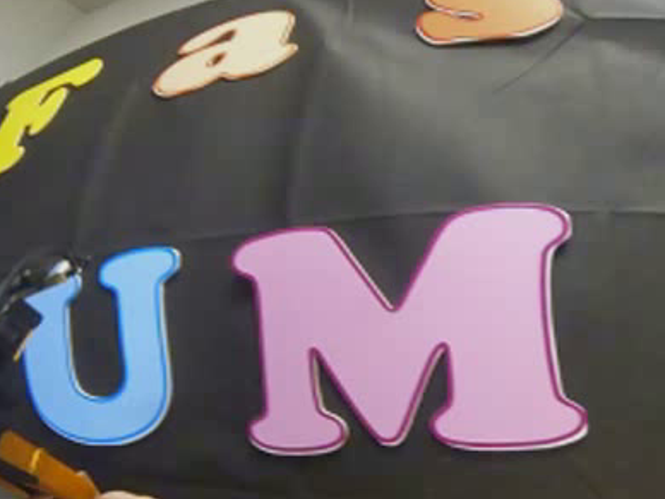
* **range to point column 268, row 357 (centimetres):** 60.7
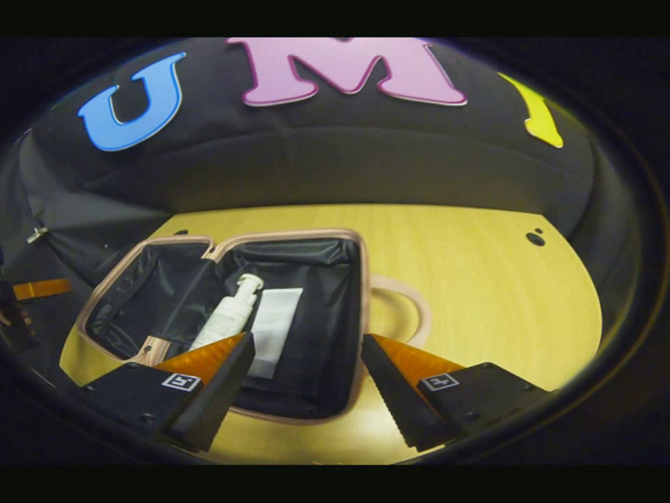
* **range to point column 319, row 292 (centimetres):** 29.6
